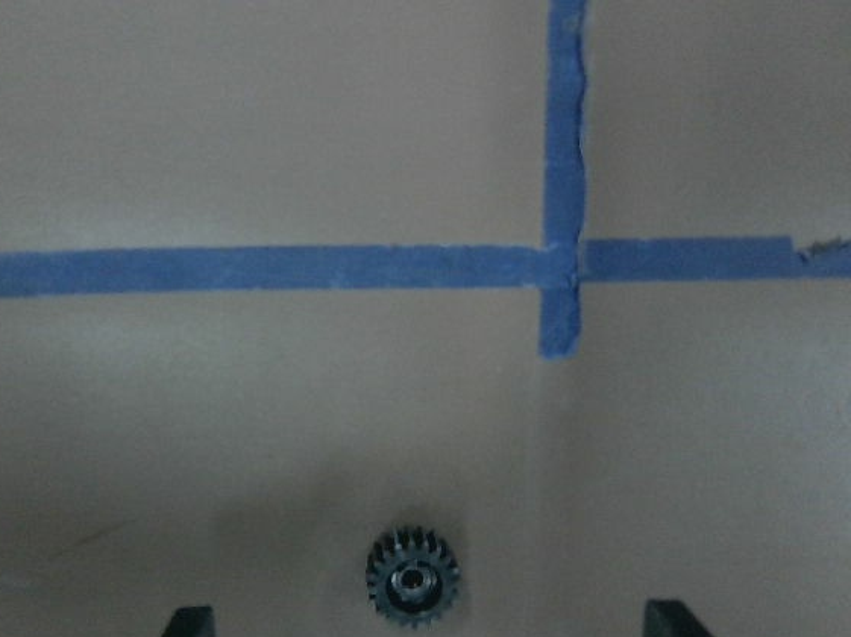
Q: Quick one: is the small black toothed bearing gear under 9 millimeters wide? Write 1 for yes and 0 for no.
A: 0
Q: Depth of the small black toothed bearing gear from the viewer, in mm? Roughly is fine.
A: about 167 millimeters
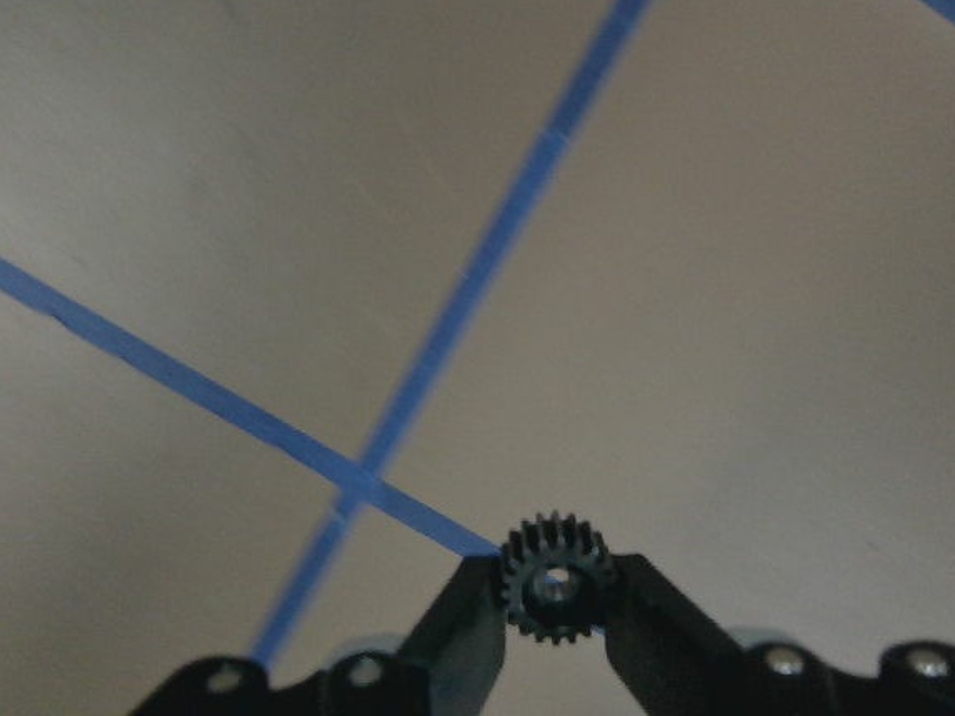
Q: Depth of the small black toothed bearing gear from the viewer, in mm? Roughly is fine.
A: about 140 millimeters
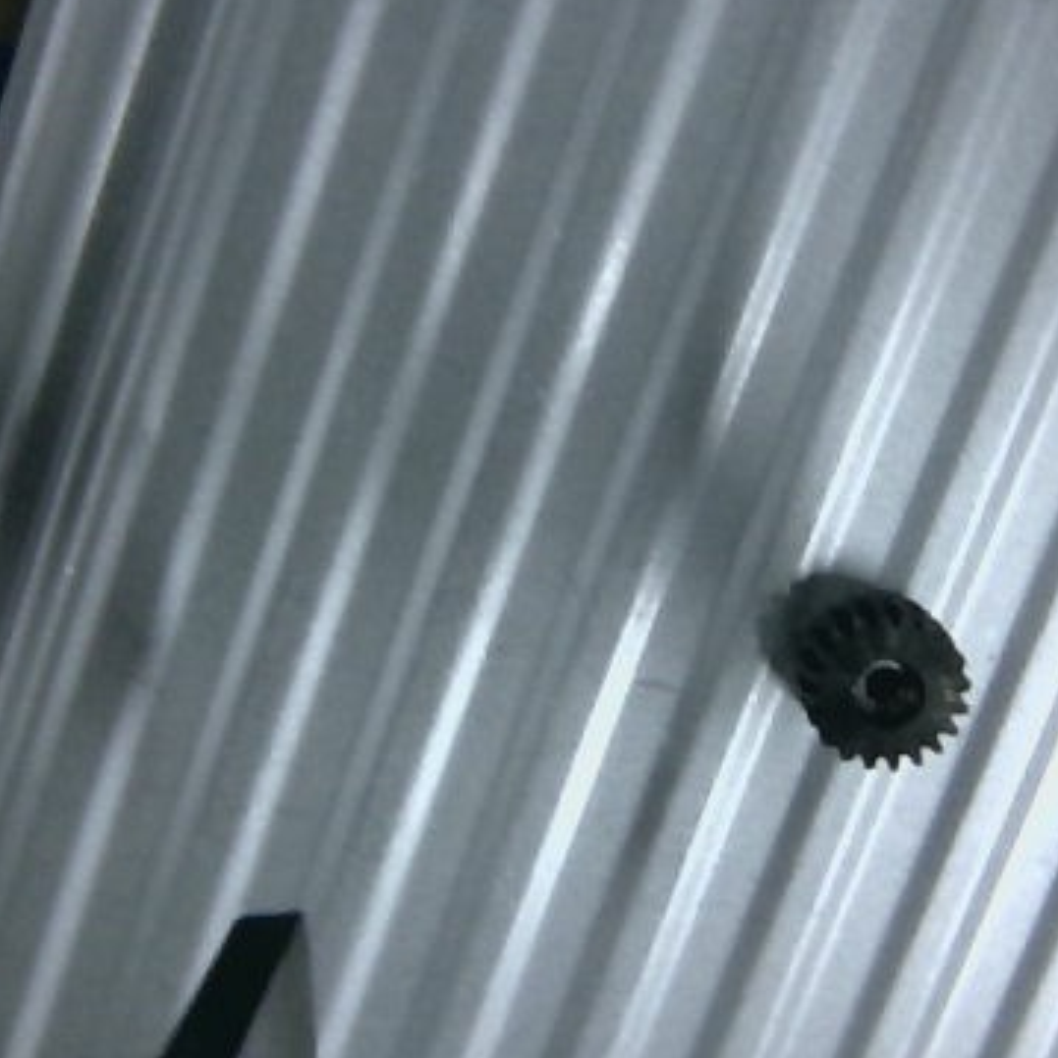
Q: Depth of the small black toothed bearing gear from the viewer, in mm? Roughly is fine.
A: about 182 millimeters
